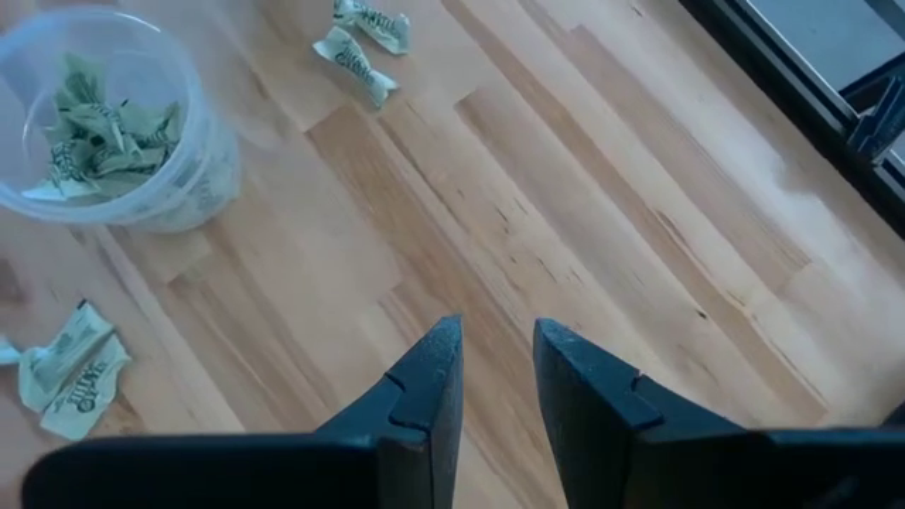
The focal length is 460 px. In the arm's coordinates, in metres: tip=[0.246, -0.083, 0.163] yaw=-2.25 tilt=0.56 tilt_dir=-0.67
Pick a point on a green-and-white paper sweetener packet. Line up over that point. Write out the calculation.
Green-and-white paper sweetener packet: at (337, 48)
Going straight down, the gripper lands at: (481, 343)
Error right in the image ≈ -0.097 m
Error up in the image ≈ 0.193 m
Image right, in the arm's axes = (cos(yaw), sin(yaw)) = (cos(-2.25), sin(-2.25)) = (-0.628, -0.778)
Image up, in the arm's axes = (-sin(yaw), cos(yaw)) = (0.778, -0.628)
Move = error right * image right + error up * image up = -0.097 * (-0.628, -0.778) + 0.193 * (0.778, -0.628) = (0.211, -0.046) m
New position = tip + move = (0.246, -0.083) + (0.211, -0.046) = (0.457, -0.129) m
Length of the move = sqrt(0.211^2 + (-0.046)^2) = 0.216 m
Lined up before the move (within 0.02 m)? 0.216 >= 0.02, so no
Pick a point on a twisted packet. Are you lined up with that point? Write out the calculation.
Twisted packet: at (388, 28)
Going straight down, the gripper lands at: (481, 343)
Error right in the image ≈ -0.063 m
Error up in the image ≈ 0.212 m
Image right, in the arm's axes = (cos(yaw), sin(yaw)) = (cos(-2.25), sin(-2.25)) = (-0.628, -0.778)
Image up, in the arm's axes = (-sin(yaw), cos(yaw)) = (0.778, -0.628)
Move = error right * image right + error up * image up = -0.063 * (-0.628, -0.778) + 0.212 * (0.778, -0.628) = (0.205, -0.084) m
New position = tip + move = (0.246, -0.083) + (0.205, -0.084) = (0.451, -0.167) m
Length of the move = sqrt(0.205^2 + (-0.084)^2) = 0.222 m
Lined up (within 0.02 m)? 0.222 >= 0.02, so no
